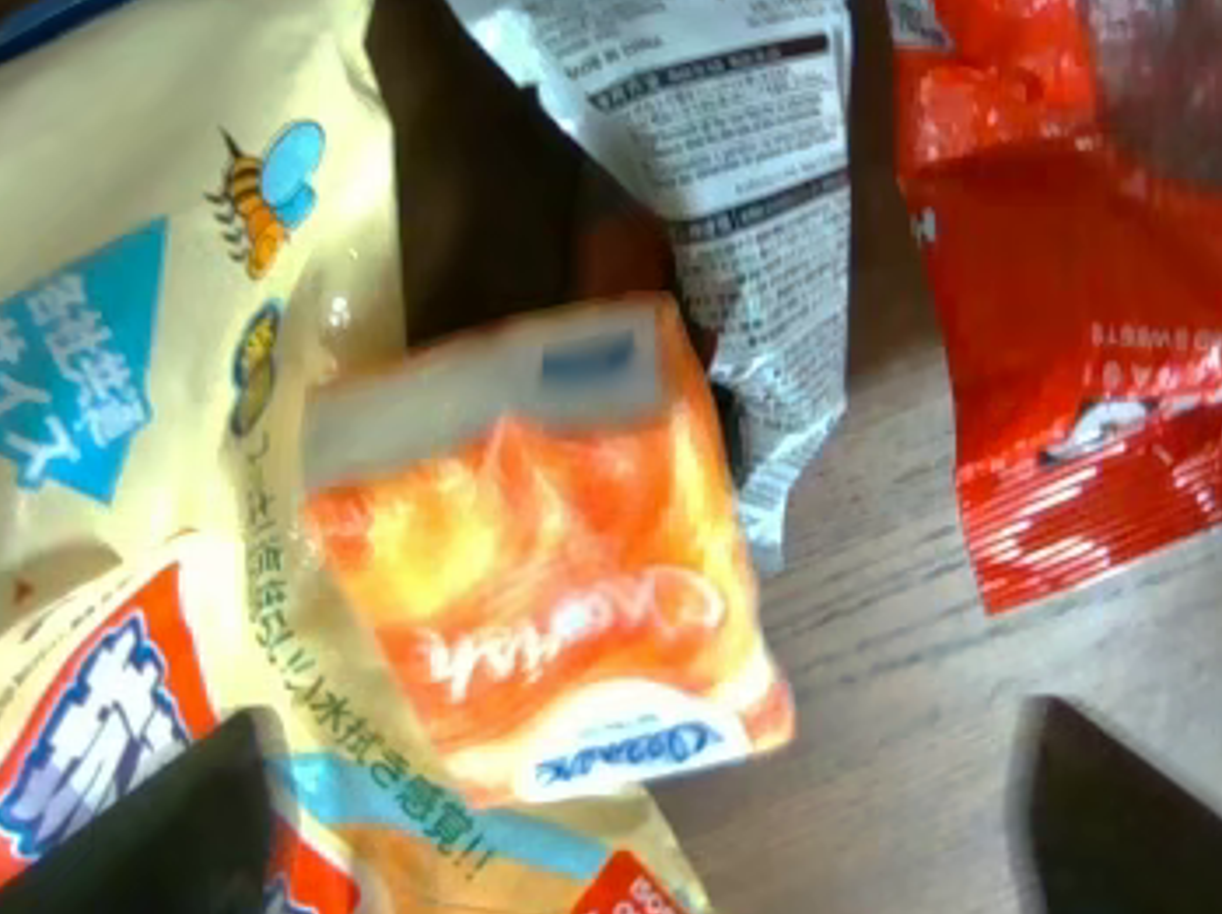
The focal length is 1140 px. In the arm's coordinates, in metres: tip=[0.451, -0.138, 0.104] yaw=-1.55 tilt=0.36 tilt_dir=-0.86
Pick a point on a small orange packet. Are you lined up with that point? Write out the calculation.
Small orange packet: pixel (519, 481)
Where the gripper would land: (532, 532)
Offset right in the image ≈ -0.002 m
Offset up in the image ≈ 0.008 m
Image right, in the arm's axes = (cos(yaw), sin(yaw)) = (cos(-1.55), sin(-1.55)) = (0.021, -1.000)
Image up, in the arm's axes = (-sin(yaw), cos(yaw)) = (1.000, 0.021)
Move = offset right × image right + offset up × image up = -0.002 × (0.021, -1.000) + 0.008 × (1.000, 0.021) = (0.008, 0.002) m
Goal = tip + move = (0.451, -0.138) + (0.008, 0.002) = (0.459, -0.136) m
Length of the move = √(0.008² + 0.002²) = 0.008 m
Lined up (within 0.02 m)? 0.008 < 0.02, so yes
